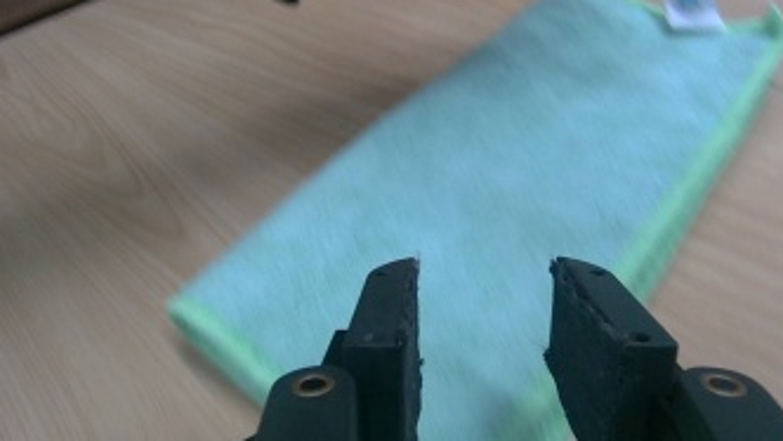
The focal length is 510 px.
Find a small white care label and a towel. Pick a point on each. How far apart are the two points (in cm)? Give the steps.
Small white care label: at (694, 17), depth ≈ 25.5 cm
Towel: at (553, 154), depth ≈ 21.1 cm
Difference in the image plane ≈ 11.4 cm
Depth difference = 25.5 - 21.1 = 4.4 cm
Straight-line distance = sqrt(difference in the image plane^2 + depth difference^2) = sqrt(11.4^2 + 4.4^2) = 12.2 cm
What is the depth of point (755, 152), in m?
0.198
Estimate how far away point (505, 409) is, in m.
0.143
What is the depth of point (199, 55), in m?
0.310
